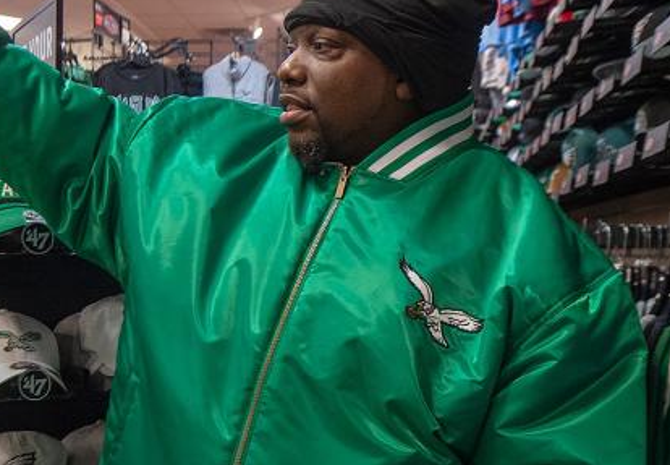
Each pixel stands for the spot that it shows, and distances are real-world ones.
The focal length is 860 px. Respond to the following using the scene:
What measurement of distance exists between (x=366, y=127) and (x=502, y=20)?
340 cm

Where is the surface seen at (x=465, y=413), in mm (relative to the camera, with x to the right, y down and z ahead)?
(171, 242, 1134)

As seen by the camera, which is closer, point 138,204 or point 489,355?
point 489,355

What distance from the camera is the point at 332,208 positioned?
126cm

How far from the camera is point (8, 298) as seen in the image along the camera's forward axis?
2155 millimetres

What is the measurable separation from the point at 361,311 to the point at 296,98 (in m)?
0.35

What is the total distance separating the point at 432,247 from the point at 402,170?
0.44 feet

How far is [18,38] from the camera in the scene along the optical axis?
2.93 metres

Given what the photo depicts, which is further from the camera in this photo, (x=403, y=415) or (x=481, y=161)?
(x=481, y=161)

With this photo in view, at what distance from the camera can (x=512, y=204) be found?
1.28 meters

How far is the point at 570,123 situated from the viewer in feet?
9.89

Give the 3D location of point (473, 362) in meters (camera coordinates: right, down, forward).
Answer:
(0.18, 0.17, 1.14)

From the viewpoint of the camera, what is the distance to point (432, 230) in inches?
48.3

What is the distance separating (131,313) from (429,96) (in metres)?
0.57

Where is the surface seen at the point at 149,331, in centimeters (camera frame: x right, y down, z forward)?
(-28, 15, 129)

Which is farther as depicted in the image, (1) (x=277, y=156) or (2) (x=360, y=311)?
(1) (x=277, y=156)

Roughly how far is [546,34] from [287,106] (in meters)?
2.20

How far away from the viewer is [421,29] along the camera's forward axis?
49.9 inches

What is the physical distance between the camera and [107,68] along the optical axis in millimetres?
2596

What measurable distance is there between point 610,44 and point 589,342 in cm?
176

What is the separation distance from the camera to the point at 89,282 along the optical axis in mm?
2209
